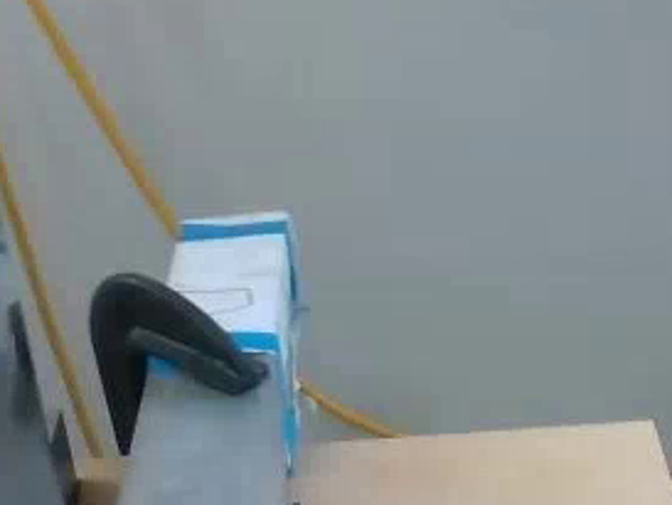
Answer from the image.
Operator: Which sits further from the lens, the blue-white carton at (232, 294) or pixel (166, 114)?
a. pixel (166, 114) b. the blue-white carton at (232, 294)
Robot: a
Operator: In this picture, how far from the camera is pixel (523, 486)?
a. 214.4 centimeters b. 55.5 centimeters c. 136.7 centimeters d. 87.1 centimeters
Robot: d
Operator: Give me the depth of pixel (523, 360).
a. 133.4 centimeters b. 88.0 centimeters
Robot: a
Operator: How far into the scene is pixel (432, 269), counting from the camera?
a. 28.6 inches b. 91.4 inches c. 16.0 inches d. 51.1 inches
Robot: d
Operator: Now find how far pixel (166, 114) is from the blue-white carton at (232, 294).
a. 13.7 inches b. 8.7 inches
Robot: a
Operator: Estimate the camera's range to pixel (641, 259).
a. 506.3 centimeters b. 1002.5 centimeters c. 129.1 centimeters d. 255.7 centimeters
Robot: c
